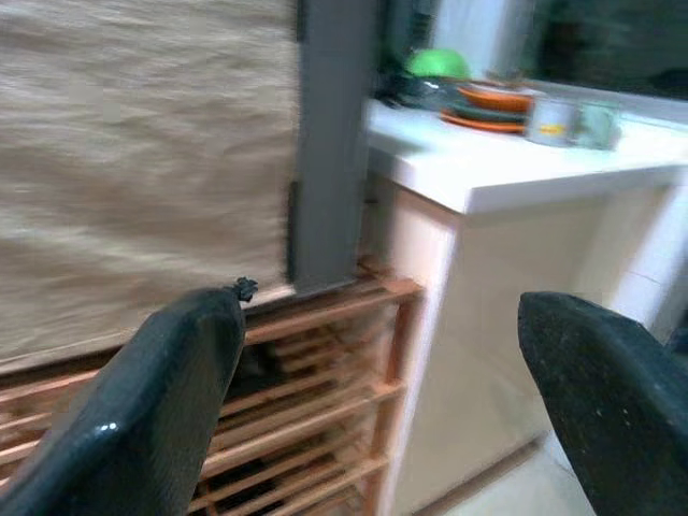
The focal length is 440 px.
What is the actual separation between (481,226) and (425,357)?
8.77 inches

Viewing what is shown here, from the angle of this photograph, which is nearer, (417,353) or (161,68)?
(161,68)

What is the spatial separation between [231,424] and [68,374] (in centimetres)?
26.1

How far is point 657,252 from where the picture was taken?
89.1cm

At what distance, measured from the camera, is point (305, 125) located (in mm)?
420

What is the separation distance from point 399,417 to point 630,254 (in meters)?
0.595

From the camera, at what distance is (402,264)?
2.179ft

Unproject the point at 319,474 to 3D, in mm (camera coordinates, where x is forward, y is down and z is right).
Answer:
(763, 378, -46)

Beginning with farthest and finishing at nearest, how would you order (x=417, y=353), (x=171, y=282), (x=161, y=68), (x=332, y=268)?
(x=417, y=353) → (x=332, y=268) → (x=171, y=282) → (x=161, y=68)

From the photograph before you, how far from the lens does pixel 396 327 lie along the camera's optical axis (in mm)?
667

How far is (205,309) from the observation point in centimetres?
8.1

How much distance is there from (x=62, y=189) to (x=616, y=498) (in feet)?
1.279

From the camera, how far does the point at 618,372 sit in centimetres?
6.6

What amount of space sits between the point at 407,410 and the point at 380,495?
23.4 centimetres

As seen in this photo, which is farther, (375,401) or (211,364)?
(375,401)

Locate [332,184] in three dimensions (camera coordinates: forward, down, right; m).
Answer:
(0.474, -0.080, -0.014)

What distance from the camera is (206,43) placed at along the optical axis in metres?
0.344

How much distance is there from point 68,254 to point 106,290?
0.153 ft

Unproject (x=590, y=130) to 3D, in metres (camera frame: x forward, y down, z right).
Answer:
(0.864, -0.254, 0.487)

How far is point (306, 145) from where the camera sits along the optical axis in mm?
430

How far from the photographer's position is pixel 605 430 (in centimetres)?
6.9

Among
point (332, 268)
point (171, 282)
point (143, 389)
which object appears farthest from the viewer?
point (332, 268)

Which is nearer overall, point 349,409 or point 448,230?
point 448,230
